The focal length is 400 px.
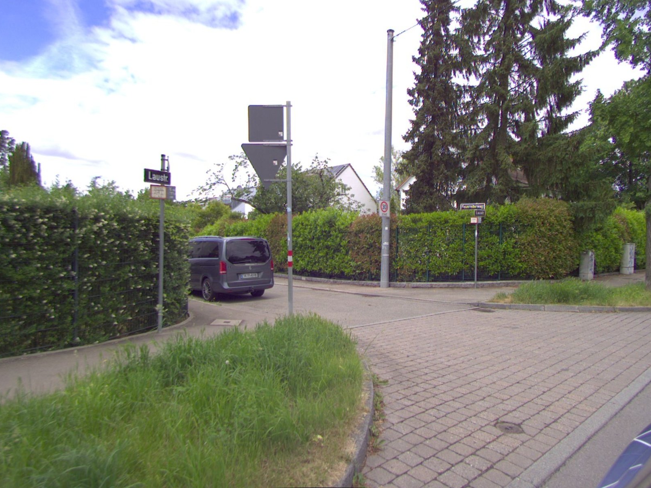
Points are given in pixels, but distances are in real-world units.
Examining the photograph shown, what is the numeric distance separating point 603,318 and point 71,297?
9826 millimetres

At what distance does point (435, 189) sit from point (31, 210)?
14.2m

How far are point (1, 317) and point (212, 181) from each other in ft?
62.6

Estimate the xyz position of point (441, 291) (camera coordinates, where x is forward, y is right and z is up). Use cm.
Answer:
(1300, 371, -147)

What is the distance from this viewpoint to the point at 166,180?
605 centimetres

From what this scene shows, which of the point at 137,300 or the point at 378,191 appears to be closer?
the point at 137,300

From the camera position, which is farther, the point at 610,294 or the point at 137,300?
the point at 610,294

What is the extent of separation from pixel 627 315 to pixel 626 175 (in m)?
50.9

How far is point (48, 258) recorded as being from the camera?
4842 millimetres

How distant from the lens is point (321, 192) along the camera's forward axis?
23368 mm

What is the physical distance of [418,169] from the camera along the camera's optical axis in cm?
1589

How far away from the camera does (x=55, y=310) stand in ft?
16.0

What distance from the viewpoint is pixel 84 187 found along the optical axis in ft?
17.7

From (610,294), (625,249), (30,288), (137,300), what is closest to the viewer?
(30,288)

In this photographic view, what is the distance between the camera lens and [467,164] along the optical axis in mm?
17130

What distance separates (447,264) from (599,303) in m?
4.97

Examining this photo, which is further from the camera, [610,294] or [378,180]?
[378,180]

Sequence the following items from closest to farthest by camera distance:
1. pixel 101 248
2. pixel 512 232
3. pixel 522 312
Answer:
pixel 101 248, pixel 522 312, pixel 512 232

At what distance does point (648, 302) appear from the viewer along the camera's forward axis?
9.92m

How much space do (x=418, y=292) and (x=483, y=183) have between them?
7.61m

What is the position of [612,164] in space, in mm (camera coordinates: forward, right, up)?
(52227, 37011, 9828)

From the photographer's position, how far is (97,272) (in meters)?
5.42

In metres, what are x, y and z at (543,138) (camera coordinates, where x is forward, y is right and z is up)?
(15.65, 8.44, 3.94)
